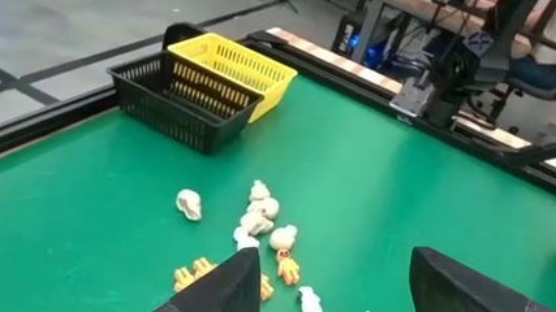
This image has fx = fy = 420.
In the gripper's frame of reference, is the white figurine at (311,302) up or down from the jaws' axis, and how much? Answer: Move the gripper 15.1 cm down.
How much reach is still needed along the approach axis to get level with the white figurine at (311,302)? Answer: 20.7 cm from the fingertips.
